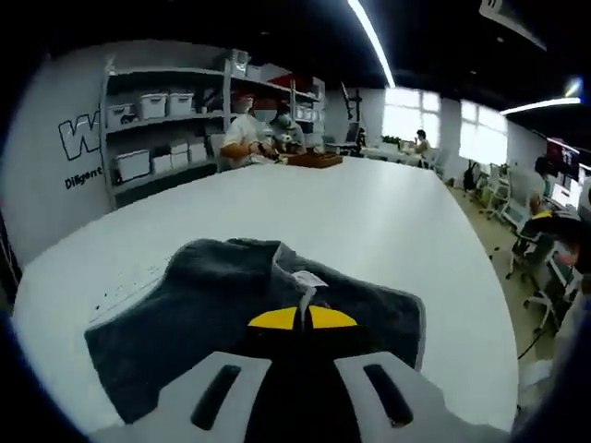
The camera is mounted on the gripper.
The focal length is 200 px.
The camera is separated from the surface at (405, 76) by 3.4 m.
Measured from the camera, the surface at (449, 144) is 3.9 m away.
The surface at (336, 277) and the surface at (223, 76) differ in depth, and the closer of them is the surface at (336, 277).
